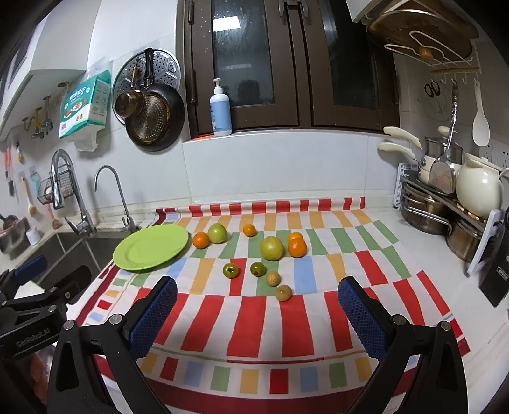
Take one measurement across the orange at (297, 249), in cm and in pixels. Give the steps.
Actual size ≈ 4.1 cm
Edge pixels: (297, 238), (297, 257)
Size in the image = 257 - 238 = 19 px
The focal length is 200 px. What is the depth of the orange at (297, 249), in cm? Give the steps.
Depth = focal length * actual size / size in the image = 200 * 4.1 / 19 = 43.2 cm
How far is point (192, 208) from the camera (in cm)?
62.6
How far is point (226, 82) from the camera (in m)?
0.532
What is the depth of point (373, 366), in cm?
17.1
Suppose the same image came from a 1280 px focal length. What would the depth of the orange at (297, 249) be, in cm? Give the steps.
Depth = focal length * actual size / size in the image = 1280 * 4.1 / 19 = 276.2 cm
